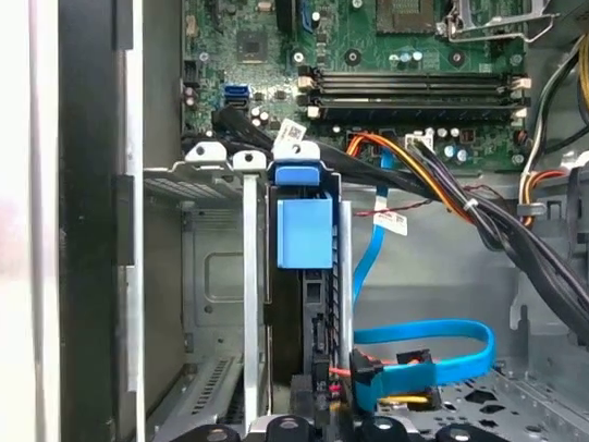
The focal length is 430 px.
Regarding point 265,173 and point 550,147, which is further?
point 550,147

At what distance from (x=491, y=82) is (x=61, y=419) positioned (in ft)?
1.033

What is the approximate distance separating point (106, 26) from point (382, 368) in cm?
15.4

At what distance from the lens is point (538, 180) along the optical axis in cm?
28.5

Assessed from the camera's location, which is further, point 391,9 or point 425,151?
point 391,9

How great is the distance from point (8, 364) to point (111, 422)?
23.1 cm

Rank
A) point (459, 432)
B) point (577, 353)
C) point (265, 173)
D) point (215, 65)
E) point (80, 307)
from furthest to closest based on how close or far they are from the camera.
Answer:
point (215, 65) → point (577, 353) → point (265, 173) → point (80, 307) → point (459, 432)

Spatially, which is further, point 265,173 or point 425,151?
point 425,151

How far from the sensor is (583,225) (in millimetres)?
245

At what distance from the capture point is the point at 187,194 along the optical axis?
0.896 ft

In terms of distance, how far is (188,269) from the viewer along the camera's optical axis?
1.037ft

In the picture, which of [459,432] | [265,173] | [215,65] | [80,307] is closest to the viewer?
[459,432]

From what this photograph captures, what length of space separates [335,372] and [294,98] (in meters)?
0.204

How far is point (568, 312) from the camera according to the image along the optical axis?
19.9cm

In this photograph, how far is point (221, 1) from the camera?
307 millimetres

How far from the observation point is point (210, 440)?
0.355ft

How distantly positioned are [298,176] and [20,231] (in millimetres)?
261

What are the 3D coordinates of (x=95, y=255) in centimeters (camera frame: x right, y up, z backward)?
(-6.7, -1.2, -14.6)

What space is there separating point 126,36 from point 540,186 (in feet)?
0.846

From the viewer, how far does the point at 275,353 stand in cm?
16.8

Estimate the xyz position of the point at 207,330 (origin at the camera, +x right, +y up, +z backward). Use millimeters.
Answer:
(-64, -80, -314)

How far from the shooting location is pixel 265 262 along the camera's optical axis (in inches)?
6.72

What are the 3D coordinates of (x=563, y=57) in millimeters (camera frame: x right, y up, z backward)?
(200, 122, -316)
